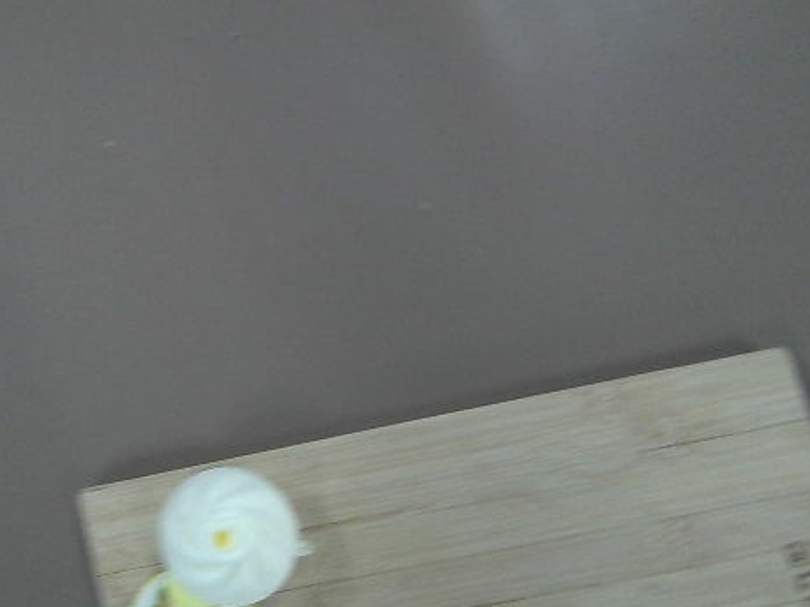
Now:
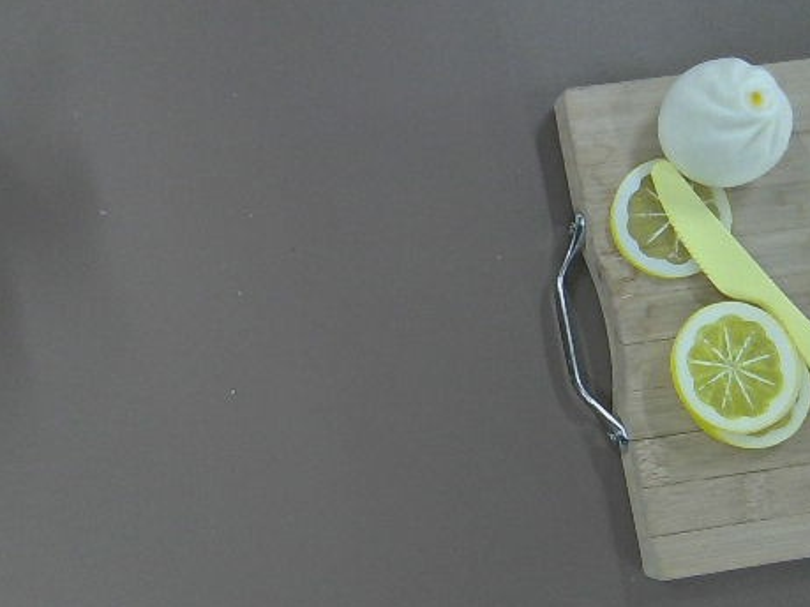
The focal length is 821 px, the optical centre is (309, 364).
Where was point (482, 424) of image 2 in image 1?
out of view
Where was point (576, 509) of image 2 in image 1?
out of view
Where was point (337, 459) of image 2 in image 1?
out of view
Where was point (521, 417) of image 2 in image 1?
out of view
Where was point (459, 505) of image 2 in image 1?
out of view
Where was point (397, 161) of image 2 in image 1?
hidden
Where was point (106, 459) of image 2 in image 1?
out of view
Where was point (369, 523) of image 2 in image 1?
out of view
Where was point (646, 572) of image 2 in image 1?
out of view
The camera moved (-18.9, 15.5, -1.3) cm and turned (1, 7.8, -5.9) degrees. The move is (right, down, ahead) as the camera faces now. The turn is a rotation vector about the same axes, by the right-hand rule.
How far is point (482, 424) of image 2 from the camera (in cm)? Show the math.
Same point in image 1: out of view, so can't triangulate
Depth by eye ≈ 38.7 cm
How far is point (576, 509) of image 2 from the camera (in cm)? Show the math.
Same point in image 1: out of view, so can't triangulate
Depth by eye ≈ 38.1 cm
